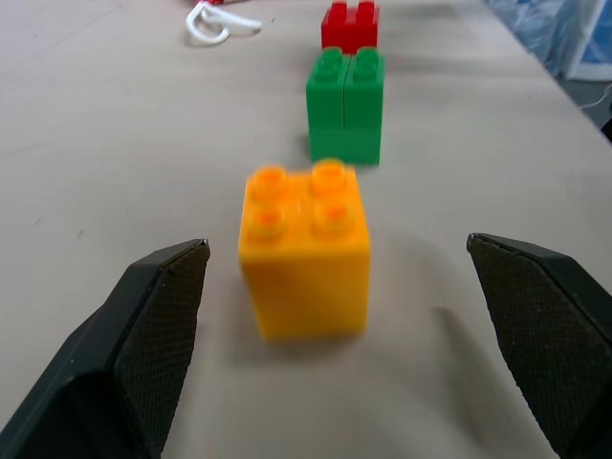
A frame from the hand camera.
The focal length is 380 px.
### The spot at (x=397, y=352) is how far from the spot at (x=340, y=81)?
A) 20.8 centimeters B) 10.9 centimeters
B) 10.9 centimeters

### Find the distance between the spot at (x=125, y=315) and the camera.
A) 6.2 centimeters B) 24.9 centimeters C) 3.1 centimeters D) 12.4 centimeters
A) 6.2 centimeters

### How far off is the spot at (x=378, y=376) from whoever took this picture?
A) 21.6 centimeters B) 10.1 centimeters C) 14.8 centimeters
B) 10.1 centimeters

